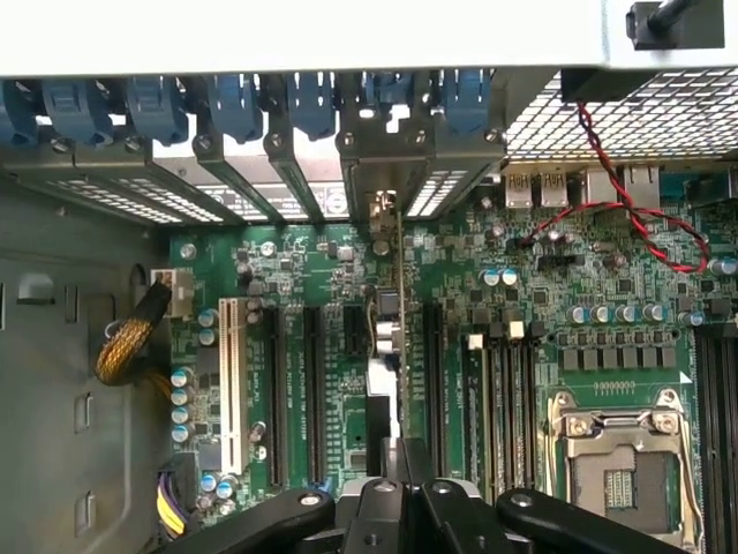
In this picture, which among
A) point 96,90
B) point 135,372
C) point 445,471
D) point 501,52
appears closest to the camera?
point 501,52

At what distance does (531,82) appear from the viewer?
0.413 ft

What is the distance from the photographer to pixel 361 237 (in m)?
0.240

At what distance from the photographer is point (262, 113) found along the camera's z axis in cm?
12.5

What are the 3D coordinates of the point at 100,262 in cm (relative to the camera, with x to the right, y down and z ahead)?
(-11.3, -0.8, 19.0)

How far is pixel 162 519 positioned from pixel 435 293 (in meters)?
0.165

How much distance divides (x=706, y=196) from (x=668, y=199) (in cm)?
1.7

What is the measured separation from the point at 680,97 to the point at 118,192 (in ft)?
0.616

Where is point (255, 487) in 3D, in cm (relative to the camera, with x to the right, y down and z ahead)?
(-5.8, 10.6, 23.3)

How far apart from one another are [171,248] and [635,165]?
0.234m

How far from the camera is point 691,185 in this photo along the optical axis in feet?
0.770

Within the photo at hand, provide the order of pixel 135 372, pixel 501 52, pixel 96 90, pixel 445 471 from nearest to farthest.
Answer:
pixel 501 52
pixel 96 90
pixel 135 372
pixel 445 471

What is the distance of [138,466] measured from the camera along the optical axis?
0.694 ft

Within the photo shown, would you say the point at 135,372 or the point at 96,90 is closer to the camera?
the point at 96,90

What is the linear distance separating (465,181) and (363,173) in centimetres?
3.9

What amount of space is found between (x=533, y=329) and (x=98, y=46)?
20.0cm

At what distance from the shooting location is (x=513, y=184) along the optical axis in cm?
22.4

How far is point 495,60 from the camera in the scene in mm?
88

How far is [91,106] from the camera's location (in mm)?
116

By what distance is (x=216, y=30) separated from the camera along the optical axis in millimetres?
88

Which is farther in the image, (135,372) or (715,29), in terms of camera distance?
(135,372)

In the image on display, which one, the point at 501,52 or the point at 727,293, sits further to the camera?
the point at 727,293

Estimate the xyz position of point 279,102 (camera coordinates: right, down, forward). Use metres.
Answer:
(-0.024, -0.050, 0.125)
